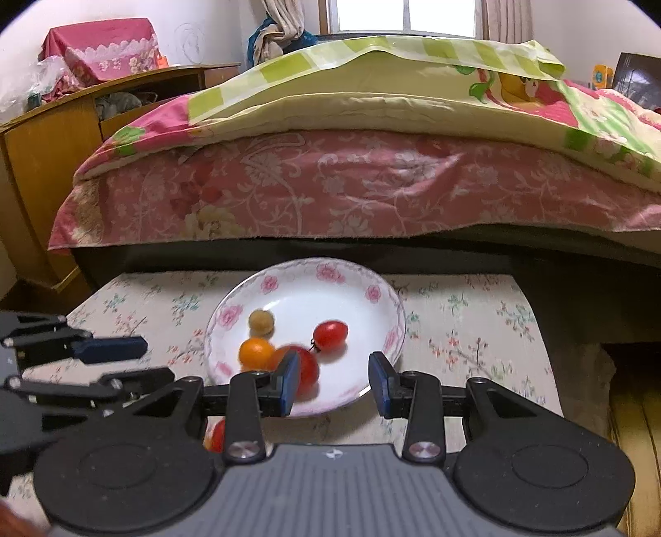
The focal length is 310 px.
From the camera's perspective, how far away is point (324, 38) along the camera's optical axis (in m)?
1.89

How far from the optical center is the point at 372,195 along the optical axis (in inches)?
11.36

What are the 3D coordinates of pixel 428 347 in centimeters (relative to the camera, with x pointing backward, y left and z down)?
(-26.3, -8.3, 5.4)

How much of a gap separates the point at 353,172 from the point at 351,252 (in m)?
0.09

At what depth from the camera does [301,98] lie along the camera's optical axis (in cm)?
26.3

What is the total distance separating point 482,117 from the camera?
23.9 cm

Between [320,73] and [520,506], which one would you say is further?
[320,73]

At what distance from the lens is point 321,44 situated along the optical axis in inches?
11.88

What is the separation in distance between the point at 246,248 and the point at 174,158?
0.15m

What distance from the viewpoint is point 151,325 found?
312 mm

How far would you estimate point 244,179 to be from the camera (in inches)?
12.22

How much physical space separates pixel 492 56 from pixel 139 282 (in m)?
0.64

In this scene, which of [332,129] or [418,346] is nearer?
[418,346]

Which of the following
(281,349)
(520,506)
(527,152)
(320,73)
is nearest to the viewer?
(520,506)

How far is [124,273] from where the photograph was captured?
39.7cm

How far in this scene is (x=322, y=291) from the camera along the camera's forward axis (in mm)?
317

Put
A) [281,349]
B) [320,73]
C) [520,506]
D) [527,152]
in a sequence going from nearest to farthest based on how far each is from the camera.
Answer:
1. [520,506]
2. [281,349]
3. [527,152]
4. [320,73]

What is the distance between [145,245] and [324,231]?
262mm

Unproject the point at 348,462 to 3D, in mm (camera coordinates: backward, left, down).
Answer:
(-50, -3, 32)

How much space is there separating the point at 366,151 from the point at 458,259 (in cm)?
14.7

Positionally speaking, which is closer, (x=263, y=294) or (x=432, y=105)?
(x=432, y=105)

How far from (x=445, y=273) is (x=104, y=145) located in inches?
19.24

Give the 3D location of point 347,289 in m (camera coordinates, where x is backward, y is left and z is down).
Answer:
(-0.310, -0.012, 0.003)
